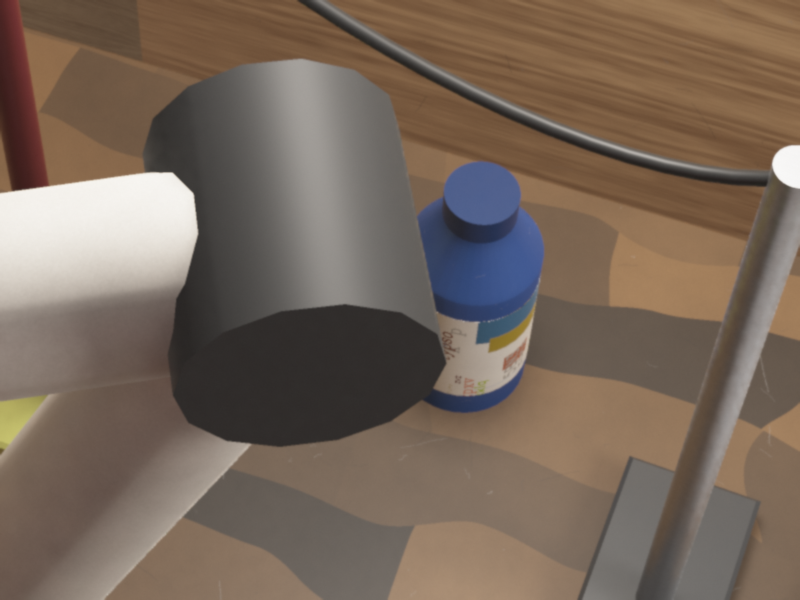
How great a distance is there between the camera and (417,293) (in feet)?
1.686

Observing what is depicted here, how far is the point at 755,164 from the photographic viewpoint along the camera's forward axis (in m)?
1.347

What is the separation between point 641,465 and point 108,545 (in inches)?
13.91

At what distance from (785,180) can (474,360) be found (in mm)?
294

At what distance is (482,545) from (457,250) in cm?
13.1

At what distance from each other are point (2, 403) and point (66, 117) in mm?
162

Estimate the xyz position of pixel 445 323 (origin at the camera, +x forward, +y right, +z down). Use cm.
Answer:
(87.6, 1.8, 0.9)

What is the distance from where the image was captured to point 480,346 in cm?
88.7

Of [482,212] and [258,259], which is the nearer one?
[258,259]

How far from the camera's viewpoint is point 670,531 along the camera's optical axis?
809 millimetres

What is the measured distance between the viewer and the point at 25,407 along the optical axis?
90.9cm

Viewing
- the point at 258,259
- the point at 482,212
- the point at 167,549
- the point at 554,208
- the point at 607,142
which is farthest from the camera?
the point at 554,208

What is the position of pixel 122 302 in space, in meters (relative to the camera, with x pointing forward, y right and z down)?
(0.514, -0.066, 0.001)

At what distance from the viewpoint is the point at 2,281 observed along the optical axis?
1.681ft

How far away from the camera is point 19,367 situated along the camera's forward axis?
0.520m

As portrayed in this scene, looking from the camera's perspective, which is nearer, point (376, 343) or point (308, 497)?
point (376, 343)

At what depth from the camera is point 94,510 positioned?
0.590 metres
